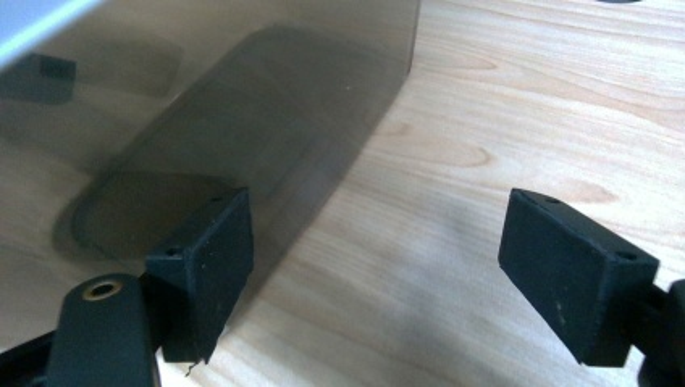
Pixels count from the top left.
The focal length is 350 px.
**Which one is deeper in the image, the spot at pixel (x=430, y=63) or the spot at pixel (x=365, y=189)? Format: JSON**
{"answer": "spot at pixel (x=430, y=63)"}

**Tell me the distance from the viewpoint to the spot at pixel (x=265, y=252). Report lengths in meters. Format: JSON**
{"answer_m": 0.144}

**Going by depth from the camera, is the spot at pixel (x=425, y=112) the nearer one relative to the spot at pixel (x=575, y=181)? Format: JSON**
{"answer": false}

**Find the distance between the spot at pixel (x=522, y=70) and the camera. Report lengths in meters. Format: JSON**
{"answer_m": 0.190}

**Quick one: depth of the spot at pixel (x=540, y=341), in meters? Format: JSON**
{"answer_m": 0.121}

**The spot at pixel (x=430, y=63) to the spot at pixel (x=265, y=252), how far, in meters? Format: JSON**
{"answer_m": 0.142}

